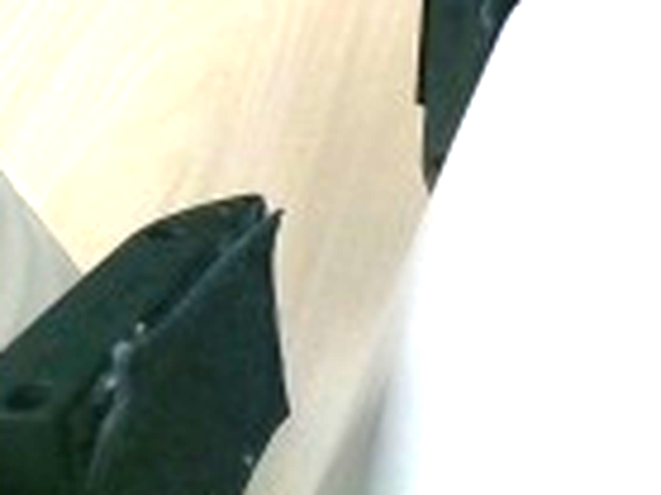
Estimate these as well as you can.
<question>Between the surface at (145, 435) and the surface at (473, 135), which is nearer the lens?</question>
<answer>It looks like the surface at (145, 435) is nearer.</answer>
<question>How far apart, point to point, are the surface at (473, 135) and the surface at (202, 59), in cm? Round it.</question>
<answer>roughly 20 centimetres</answer>
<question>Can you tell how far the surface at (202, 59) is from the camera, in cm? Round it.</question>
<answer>I'd estimate 31 centimetres.</answer>
